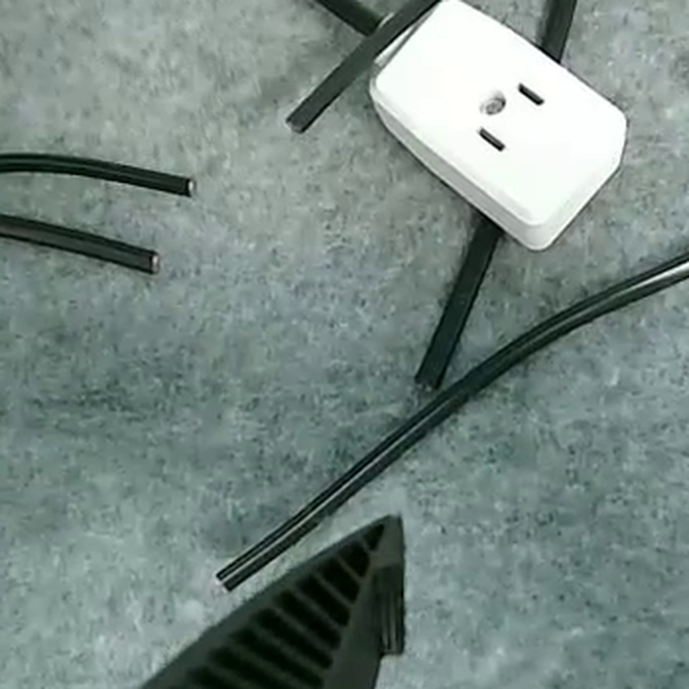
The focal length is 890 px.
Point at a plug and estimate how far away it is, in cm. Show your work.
Pixel: (522, 138)
Edge pixels: (403, 42), (593, 195)
Size in the image = √((593 - 403)² + (195 - 42)²) = 244 px
Actual size ≈ 5.0 cm
Depth = focal length · actual size / size in the image = 890 · 5.0 / 244 = 18.2 cm
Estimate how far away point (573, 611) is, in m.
0.18
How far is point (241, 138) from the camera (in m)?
0.21
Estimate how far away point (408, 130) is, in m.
0.18
